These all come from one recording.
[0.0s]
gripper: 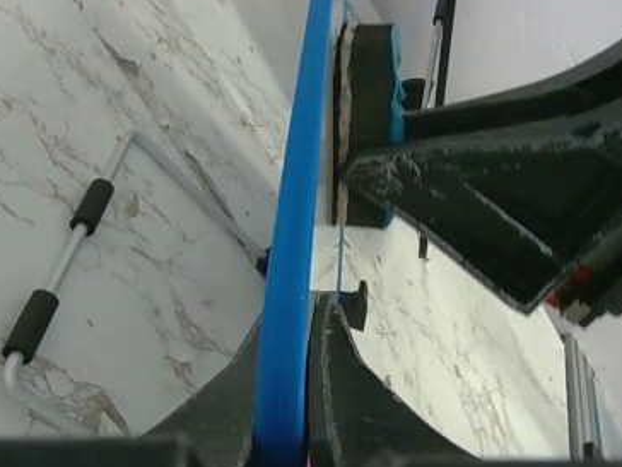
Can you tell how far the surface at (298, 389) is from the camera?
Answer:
87 mm
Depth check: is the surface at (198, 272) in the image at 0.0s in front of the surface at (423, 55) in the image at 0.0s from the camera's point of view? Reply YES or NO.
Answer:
YES
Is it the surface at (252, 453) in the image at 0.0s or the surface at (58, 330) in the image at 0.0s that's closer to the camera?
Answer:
the surface at (252, 453) in the image at 0.0s
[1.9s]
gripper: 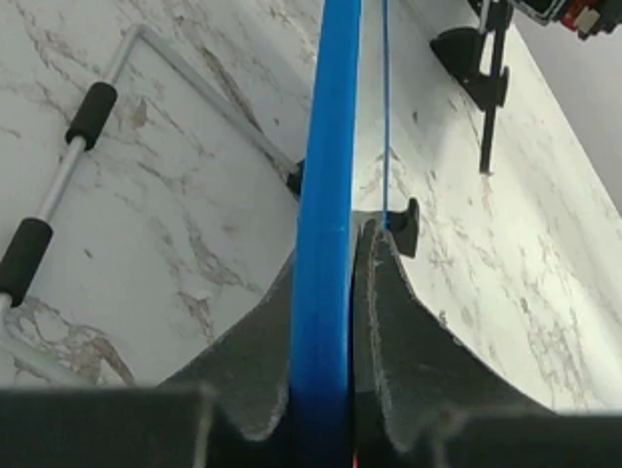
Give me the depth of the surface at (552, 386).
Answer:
544 mm
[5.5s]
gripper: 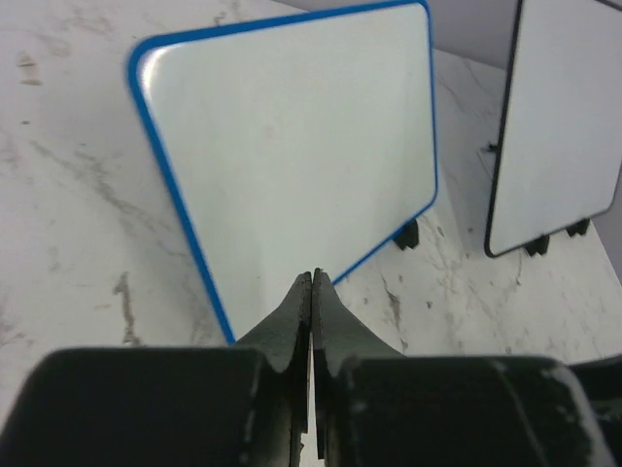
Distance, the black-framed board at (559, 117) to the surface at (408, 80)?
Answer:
239 mm
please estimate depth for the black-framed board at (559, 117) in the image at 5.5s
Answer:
468 mm
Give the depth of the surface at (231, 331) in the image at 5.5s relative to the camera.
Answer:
266 mm
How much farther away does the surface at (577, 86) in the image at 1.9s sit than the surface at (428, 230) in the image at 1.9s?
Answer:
389 mm
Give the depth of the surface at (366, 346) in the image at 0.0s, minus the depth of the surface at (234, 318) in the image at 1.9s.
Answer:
129 mm
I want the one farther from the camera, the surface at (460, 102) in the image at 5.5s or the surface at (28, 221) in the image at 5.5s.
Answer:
the surface at (460, 102) in the image at 5.5s
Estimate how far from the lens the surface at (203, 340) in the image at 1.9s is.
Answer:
294 mm
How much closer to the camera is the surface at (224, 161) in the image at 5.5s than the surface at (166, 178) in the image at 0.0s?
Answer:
95 mm
